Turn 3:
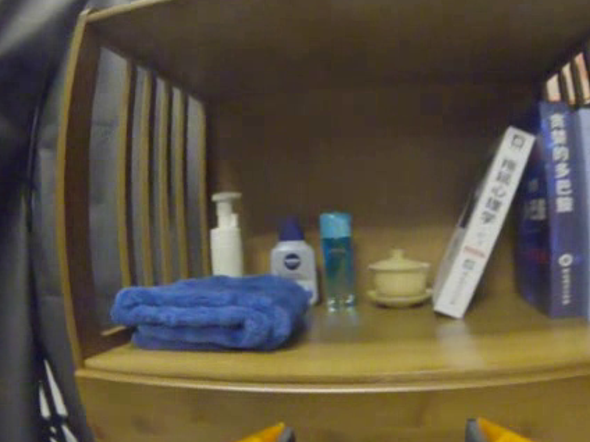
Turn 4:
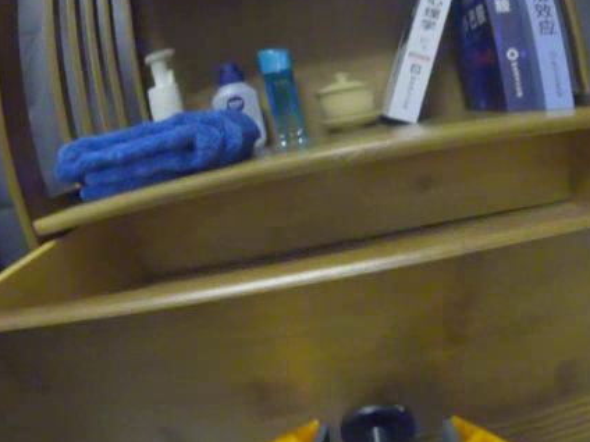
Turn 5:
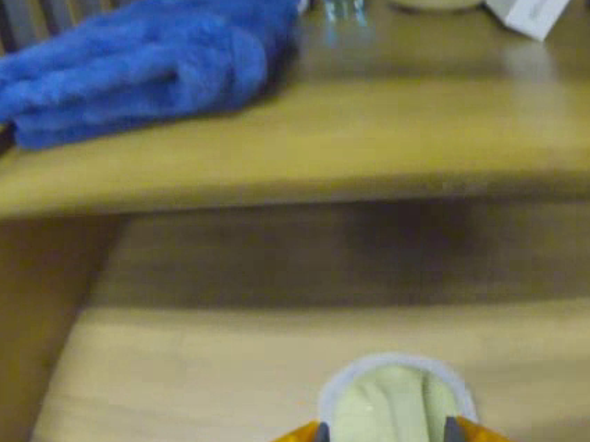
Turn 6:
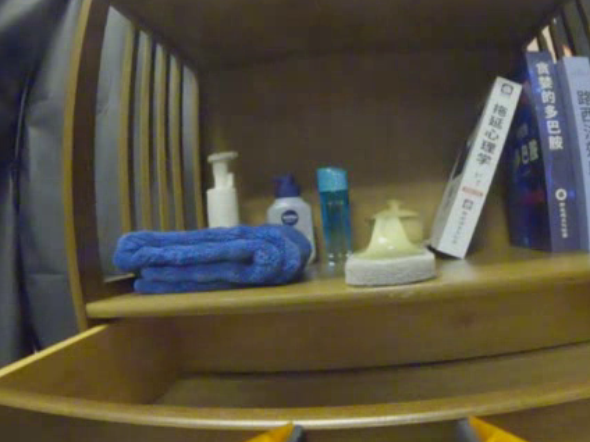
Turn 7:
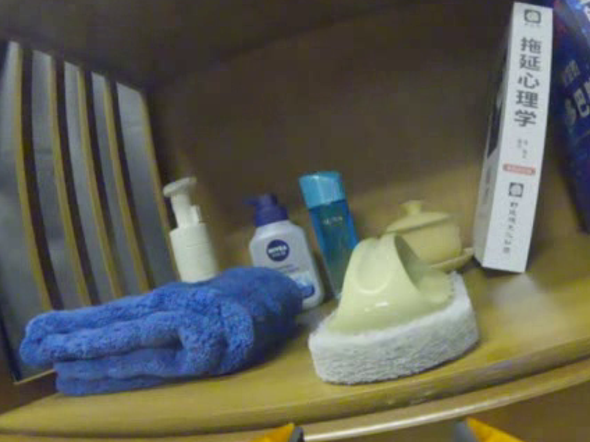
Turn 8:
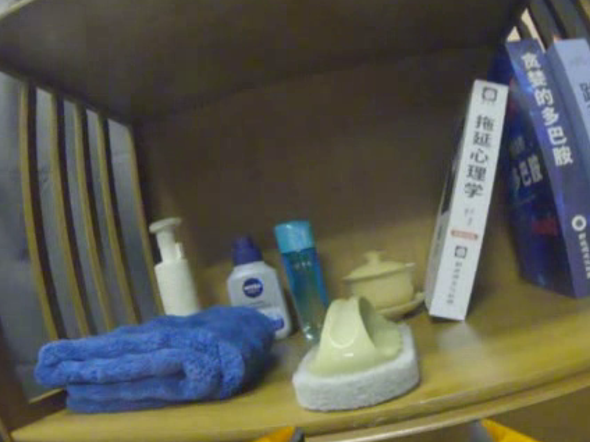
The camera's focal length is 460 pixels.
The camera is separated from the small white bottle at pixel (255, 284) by 51.6 cm.
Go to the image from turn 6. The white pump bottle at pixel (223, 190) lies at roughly 63.3 cm from the camera.
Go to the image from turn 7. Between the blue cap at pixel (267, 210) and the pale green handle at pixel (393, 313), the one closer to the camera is the pale green handle.
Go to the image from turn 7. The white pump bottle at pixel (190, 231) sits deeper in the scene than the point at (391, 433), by 34.5 cm.
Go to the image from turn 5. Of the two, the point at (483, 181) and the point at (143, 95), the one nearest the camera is the point at (483, 181).
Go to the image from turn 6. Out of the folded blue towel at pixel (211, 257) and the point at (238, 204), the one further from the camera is the point at (238, 204).
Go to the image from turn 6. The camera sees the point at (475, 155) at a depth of 48.7 cm.
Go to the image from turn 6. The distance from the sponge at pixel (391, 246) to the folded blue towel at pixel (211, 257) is 15.9 cm.
